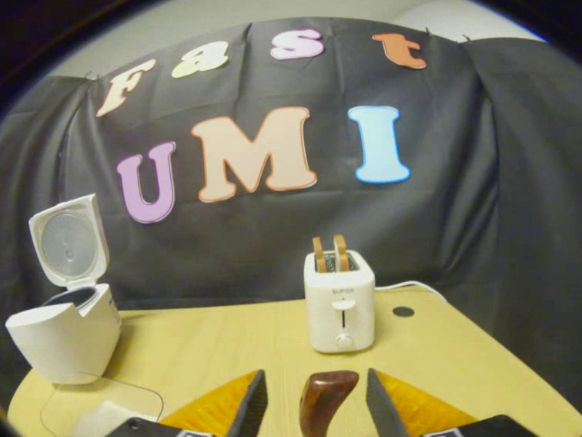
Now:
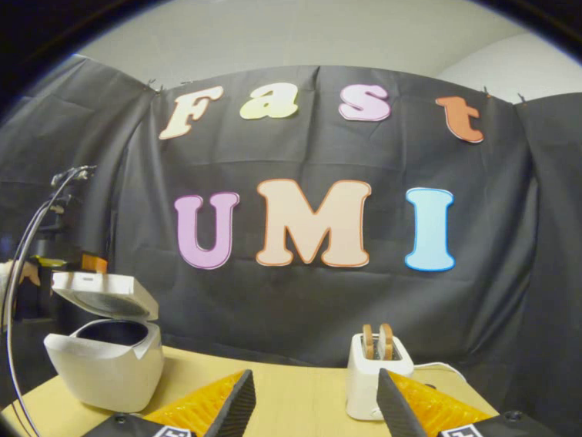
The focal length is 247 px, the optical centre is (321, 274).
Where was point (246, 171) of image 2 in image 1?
[181, 120]
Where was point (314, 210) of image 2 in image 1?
[251, 139]
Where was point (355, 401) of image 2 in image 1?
[316, 328]
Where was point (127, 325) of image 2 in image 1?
[83, 291]
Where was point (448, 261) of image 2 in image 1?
[403, 171]
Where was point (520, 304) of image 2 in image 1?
[492, 218]
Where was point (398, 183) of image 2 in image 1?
[338, 104]
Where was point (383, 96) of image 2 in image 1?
[316, 37]
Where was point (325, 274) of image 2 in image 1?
[273, 201]
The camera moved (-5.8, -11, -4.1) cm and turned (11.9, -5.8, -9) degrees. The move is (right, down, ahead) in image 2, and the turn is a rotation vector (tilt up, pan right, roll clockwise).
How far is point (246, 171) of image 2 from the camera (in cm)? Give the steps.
In image 1: (181, 120)
Lens distortion: too large to triangulate
Estimated depth ≈ 75.6 cm
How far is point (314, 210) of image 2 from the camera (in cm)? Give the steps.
In image 1: (251, 139)
Lens distortion: too large to triangulate
Estimated depth ≈ 76.3 cm
